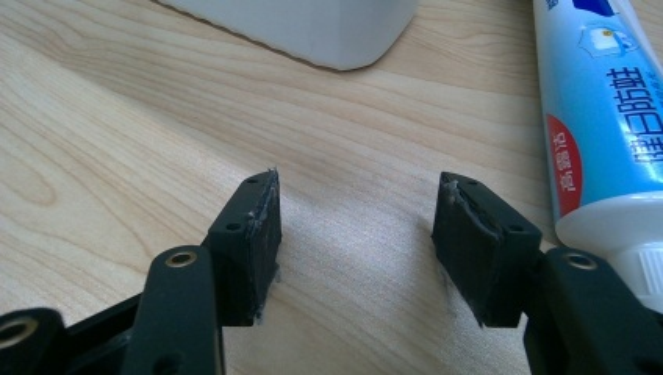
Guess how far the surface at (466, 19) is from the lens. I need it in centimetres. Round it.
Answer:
17 centimetres
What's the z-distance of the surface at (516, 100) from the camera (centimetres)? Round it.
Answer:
14 centimetres
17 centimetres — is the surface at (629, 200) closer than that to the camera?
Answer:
yes
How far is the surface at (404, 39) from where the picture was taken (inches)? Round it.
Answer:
6 inches
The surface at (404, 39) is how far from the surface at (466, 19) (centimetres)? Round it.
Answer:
4 centimetres
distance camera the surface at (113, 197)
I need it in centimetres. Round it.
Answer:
12 centimetres
